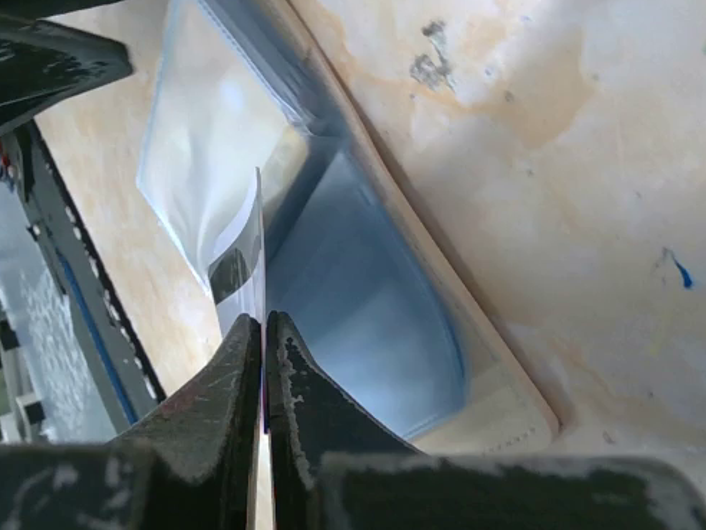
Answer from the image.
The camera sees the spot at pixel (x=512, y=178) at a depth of 116 millimetres.
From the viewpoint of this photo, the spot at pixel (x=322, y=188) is 151 millimetres away.
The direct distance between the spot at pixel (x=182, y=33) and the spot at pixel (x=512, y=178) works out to 99 millimetres.
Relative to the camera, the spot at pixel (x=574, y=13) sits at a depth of 97 millimetres.
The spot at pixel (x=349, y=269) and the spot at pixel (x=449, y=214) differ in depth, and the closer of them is the spot at pixel (x=449, y=214).
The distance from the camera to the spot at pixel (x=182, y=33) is 161 millimetres.
